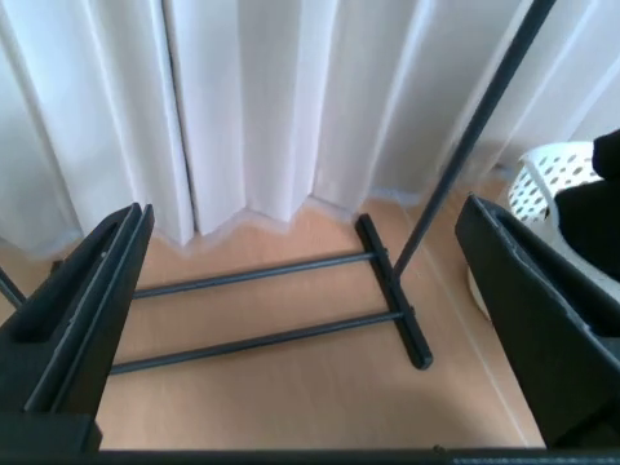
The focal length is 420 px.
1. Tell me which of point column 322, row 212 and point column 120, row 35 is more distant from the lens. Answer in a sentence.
In terms of distance to the camera, between point column 322, row 212 and point column 120, row 35 the larger belongs to point column 322, row 212.
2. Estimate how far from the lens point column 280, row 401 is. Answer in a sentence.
In camera coordinates, point column 280, row 401 has a depth of 33.7 in.
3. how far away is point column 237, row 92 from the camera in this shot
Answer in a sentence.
The depth at point column 237, row 92 is 31.2 in.
